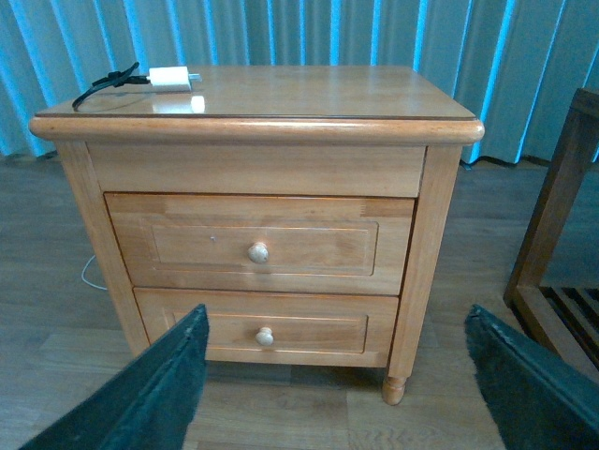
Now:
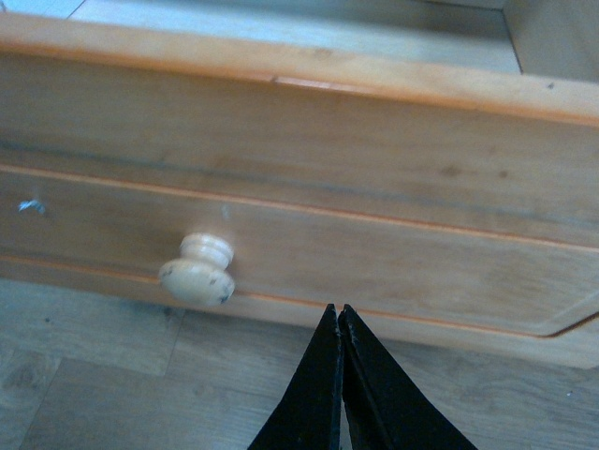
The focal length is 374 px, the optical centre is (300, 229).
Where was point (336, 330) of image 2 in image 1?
on the gripper
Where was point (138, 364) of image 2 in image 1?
out of view
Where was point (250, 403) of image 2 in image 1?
out of view
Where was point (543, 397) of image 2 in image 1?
out of view
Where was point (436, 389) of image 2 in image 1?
out of view
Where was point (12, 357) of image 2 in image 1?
out of view
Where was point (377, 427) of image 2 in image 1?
on the gripper
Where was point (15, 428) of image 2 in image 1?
out of view
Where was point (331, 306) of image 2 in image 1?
on the gripper
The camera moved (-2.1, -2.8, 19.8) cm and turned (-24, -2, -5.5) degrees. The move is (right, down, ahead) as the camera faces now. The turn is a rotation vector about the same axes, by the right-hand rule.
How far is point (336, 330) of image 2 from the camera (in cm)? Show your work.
Same point in image 1: it moves with the camera, so can't triangulate
Depth by eye ≈ 8.5 cm
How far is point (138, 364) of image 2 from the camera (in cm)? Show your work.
Same point in image 1: out of view, so can't triangulate
Depth by eye ≈ 43.1 cm
